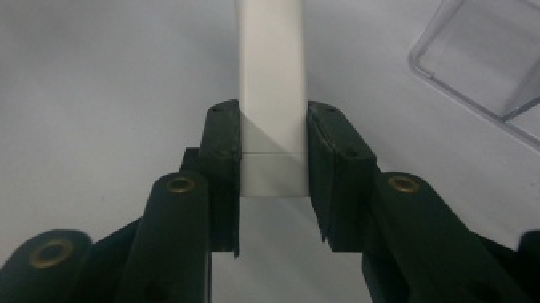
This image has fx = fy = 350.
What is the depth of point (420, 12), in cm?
15.9
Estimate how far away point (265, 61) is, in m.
0.09
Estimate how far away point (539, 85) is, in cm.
14.0
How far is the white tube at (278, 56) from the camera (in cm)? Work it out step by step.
Actual size: about 1.6 cm
Edges: (240, 57), (304, 56)
Size in pixels = sqrt((304 - 240)^2 + (57 - 56)^2) = 64 px
Distance from the camera = focal length * actual size / size in pixels = 350 * 1.6 / 64 = 8.8 cm
